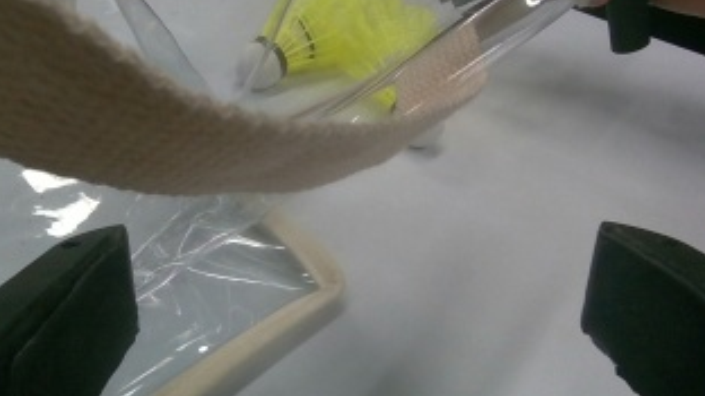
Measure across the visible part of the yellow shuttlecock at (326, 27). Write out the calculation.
True size ≈ 10.2 cm
Edges: (252, 44), (415, 7)
Size in pixels = √((415 − 252)² + (44 − 7)²) = 167 px
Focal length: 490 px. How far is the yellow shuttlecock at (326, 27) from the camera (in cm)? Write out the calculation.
Depth = focal length × true size ÷ size in pixels = 490 × 10.2 ÷ 167 = 29.9 cm
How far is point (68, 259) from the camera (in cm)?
7.4
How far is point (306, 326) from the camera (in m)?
0.171
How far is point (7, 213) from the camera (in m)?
0.190
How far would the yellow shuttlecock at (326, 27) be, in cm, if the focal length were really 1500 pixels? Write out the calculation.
Depth = focal length × true size ÷ size in pixels = 1500 × 10.2 ÷ 167 = 91.6 cm
